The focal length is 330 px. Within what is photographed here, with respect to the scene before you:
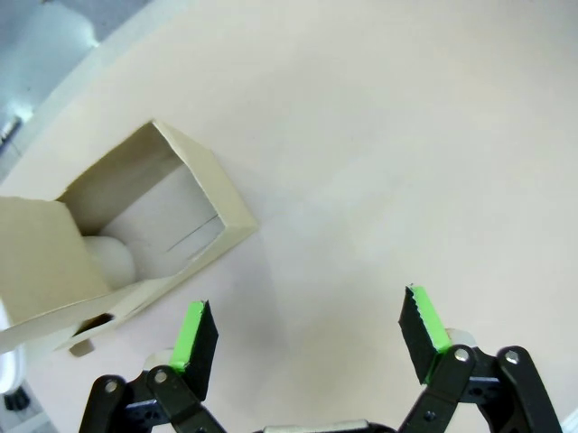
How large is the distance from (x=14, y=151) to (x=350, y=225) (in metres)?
2.096

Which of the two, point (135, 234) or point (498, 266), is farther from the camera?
point (135, 234)

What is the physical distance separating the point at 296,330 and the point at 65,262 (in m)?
0.180

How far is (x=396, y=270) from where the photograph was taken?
0.249 metres

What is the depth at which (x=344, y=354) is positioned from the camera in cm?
25.1

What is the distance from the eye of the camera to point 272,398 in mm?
257

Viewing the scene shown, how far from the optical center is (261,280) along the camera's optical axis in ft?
0.861

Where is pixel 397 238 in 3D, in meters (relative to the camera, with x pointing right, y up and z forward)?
(0.086, -0.014, 0.250)

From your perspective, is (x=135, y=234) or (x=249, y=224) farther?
(x=135, y=234)

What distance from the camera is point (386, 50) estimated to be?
0.256m

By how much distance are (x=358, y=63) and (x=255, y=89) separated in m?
0.093

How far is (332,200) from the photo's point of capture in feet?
0.845

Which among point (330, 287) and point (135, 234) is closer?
point (330, 287)

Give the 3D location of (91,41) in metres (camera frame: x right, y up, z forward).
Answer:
(-1.103, 1.010, 1.396)

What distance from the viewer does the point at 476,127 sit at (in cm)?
24.3

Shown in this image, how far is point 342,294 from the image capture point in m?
0.254

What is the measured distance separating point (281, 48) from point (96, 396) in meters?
0.289

